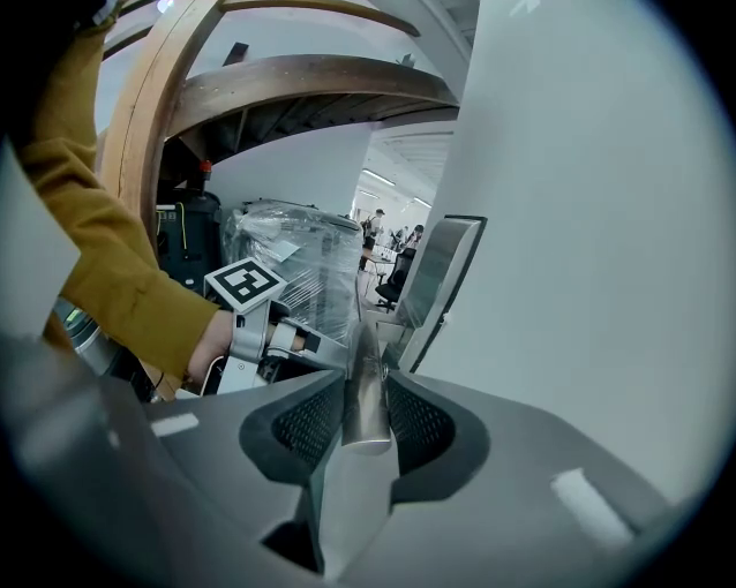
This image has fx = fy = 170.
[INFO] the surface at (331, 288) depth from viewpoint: 0.963 metres
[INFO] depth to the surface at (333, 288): 0.975 metres
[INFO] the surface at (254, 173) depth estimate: 1.303 metres
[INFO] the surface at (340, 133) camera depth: 1.642 metres
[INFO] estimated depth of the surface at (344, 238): 0.905 metres
